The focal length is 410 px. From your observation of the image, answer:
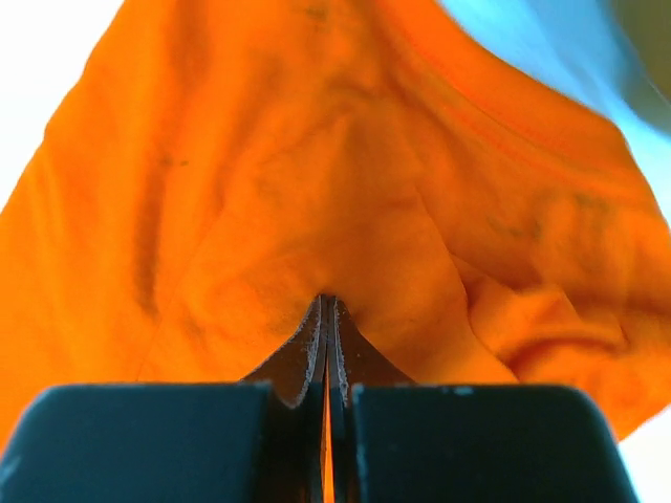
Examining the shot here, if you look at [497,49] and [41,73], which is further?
[41,73]

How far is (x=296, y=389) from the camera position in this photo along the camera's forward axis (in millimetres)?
73

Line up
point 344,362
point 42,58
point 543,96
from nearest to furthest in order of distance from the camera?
point 344,362
point 543,96
point 42,58

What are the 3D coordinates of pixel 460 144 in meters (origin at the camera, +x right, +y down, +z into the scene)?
(0.042, -0.036, 0.135)

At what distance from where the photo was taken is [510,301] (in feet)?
0.449

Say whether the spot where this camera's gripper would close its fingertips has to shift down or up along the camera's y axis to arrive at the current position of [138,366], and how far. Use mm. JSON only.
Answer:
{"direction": "down", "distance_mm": 24}

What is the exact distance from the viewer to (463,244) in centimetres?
14.0

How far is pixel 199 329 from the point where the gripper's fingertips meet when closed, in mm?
49

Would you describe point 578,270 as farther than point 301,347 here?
Yes

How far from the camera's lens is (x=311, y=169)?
139 mm

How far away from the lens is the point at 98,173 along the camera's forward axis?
0.152 m

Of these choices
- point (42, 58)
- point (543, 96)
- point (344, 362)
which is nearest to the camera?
point (344, 362)

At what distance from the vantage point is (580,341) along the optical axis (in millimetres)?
138

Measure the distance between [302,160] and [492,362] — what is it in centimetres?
9.5

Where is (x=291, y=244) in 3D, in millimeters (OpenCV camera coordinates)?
(-14, -3, 143)

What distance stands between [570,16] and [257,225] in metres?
0.122

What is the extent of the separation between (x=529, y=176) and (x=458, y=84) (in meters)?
0.038

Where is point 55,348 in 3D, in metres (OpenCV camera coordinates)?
(-0.113, 0.039, 0.164)

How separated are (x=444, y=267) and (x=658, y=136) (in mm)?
80

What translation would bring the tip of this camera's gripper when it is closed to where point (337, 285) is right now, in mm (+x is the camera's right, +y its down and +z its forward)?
(3, -9, -4)

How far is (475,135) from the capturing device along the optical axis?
0.440ft

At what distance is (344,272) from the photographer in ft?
0.474

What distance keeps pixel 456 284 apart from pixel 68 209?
5.75 inches

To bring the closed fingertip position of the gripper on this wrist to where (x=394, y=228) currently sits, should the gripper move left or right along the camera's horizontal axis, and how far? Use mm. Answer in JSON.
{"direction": "right", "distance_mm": 23}

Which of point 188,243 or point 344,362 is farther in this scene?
point 188,243

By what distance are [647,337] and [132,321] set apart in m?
0.184

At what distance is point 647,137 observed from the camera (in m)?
0.131
